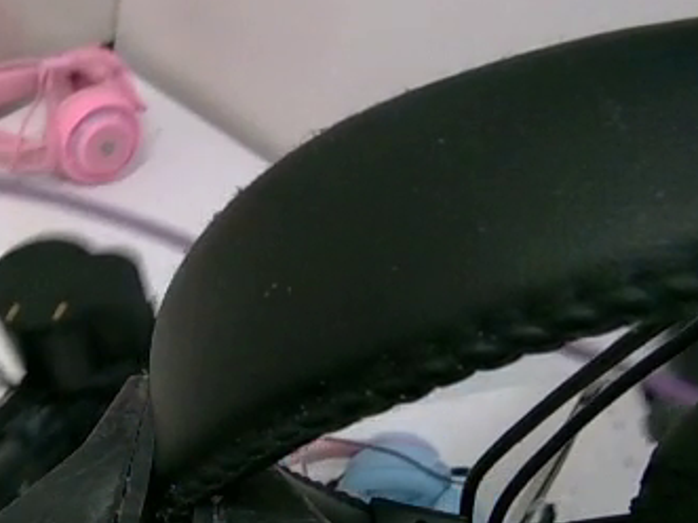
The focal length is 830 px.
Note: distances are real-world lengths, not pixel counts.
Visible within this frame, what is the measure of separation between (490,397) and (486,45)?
1.121 ft

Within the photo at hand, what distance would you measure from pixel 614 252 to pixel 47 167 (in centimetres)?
86.0

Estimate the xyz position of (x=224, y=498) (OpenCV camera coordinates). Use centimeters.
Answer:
(-1.4, 2.6, 9.0)

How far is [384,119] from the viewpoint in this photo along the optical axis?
0.08m

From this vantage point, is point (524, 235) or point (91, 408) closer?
point (524, 235)

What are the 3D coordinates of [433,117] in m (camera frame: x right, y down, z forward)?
(0.008, -0.013, 0.079)

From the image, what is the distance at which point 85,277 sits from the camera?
1.212 ft

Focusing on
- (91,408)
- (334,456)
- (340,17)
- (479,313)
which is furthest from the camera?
(340,17)

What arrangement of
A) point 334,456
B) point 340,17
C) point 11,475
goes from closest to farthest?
point 11,475 → point 334,456 → point 340,17

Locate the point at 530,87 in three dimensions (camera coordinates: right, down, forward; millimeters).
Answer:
(15, -15, 76)

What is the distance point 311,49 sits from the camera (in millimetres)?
929

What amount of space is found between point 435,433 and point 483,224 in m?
0.75

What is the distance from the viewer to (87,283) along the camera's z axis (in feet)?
1.21

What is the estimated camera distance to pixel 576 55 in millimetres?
77

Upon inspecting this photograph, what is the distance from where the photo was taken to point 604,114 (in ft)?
0.24

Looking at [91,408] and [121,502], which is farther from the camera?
[91,408]

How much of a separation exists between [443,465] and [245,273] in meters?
0.66

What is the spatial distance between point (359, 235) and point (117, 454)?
1.86 inches

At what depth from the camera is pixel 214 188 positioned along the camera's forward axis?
0.96 meters

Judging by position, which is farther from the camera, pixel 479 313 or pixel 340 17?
pixel 340 17

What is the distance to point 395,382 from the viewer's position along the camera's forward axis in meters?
0.07

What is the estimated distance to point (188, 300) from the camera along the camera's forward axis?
0.09 metres
